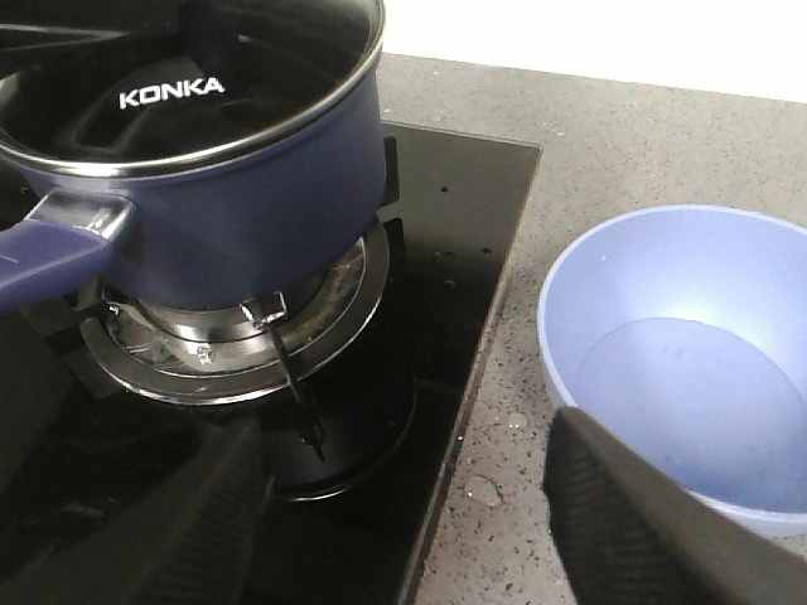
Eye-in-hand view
<question>Suppose the pot at pixel [206, 85] and a cup placed at the exact middle of the image trade positions. Which way does the pot at pixel [206, 85] travel, right or left?</question>
<answer>Right.</answer>
<question>Would a gripper starting at the left edge of the image have more or less risk of hitting the burner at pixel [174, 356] than one at the right edge?</question>
<answer>More.</answer>
